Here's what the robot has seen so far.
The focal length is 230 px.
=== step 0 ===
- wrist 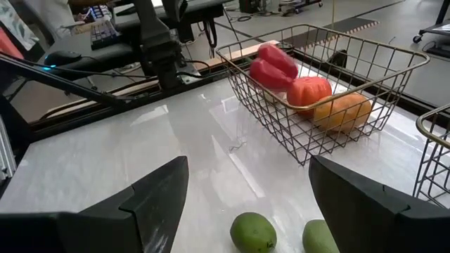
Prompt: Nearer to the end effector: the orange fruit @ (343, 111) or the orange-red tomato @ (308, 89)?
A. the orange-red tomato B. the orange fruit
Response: B

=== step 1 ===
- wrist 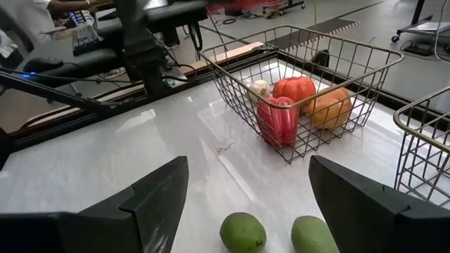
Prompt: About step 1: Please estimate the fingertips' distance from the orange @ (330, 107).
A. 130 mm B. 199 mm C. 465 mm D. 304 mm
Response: D

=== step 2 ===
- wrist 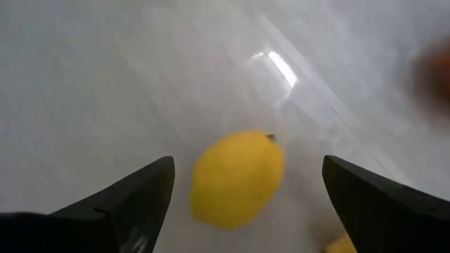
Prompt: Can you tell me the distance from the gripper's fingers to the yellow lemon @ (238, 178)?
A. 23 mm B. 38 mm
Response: B

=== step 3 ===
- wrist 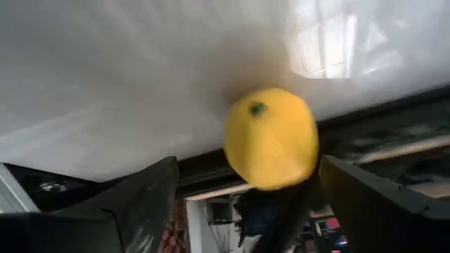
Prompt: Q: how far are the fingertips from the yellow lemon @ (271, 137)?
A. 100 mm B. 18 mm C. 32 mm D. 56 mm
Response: B

